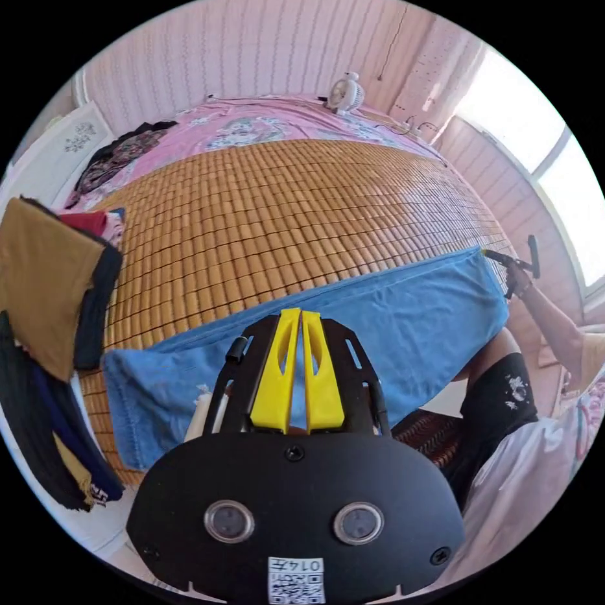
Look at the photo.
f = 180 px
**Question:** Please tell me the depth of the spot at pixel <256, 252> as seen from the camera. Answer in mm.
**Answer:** Roughly 350 mm.

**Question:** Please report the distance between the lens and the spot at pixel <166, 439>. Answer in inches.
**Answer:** It's roughly 7.4 in from the lens.

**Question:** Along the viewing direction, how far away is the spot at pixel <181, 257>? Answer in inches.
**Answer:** I'd estimate 12.8 in.

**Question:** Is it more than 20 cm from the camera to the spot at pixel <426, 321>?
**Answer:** yes

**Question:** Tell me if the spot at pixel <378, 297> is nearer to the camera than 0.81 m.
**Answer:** yes

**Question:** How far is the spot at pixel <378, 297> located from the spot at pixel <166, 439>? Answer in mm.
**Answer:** Somewhere around 457 mm.

